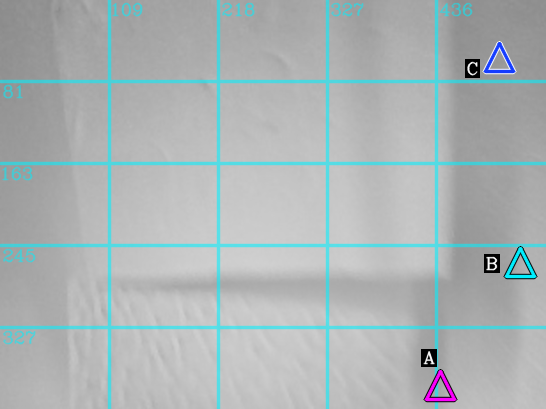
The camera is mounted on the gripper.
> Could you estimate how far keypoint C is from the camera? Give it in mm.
160 millimetres
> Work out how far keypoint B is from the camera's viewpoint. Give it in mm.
166 millimetres
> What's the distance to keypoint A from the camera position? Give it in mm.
174 millimetres
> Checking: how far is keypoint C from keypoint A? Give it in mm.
83 millimetres
